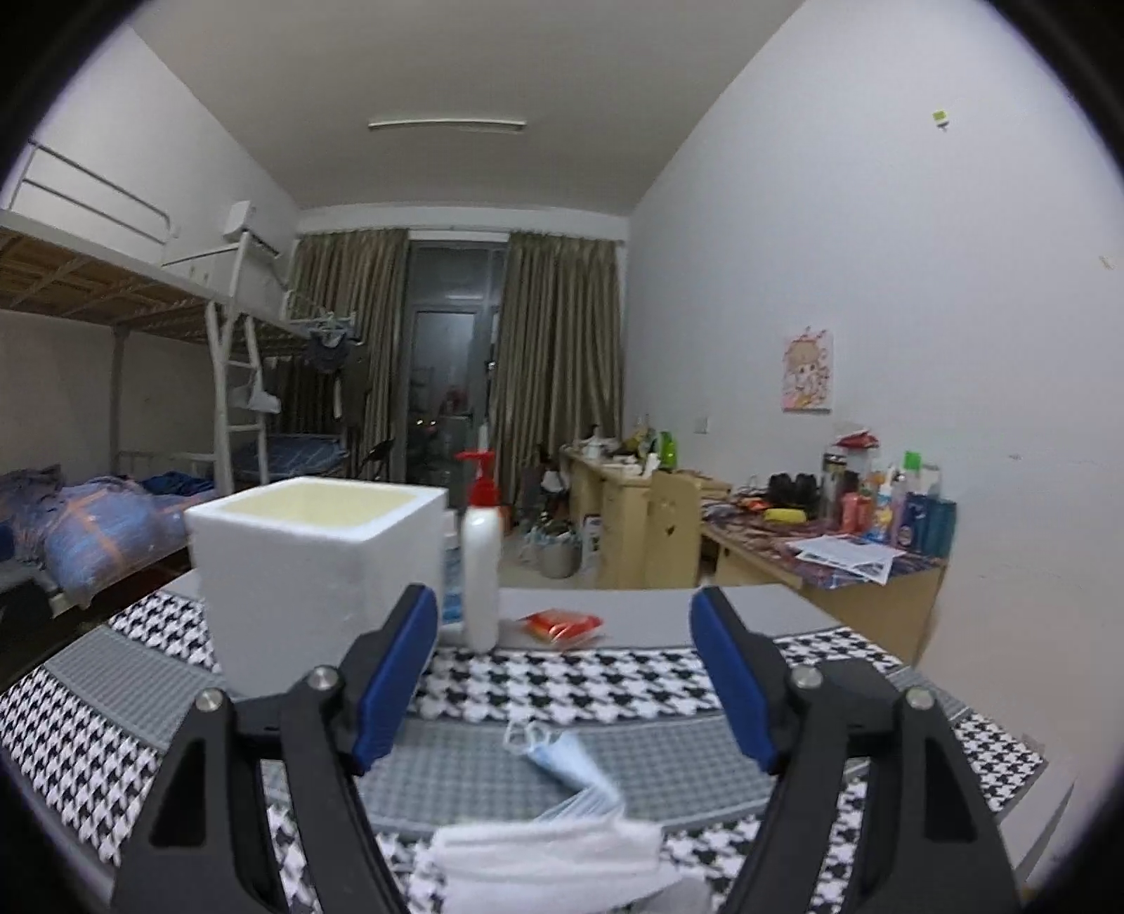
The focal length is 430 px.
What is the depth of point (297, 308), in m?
3.277
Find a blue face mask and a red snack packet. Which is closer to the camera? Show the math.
Blue face mask: at (560, 754), depth ≈ 24.6 cm
Red snack packet: at (556, 626), depth ≈ 43.6 cm
Compare the depths: 24.6 < 43.6
Answer: blue face mask
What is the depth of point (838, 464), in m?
1.054
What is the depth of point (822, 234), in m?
1.215
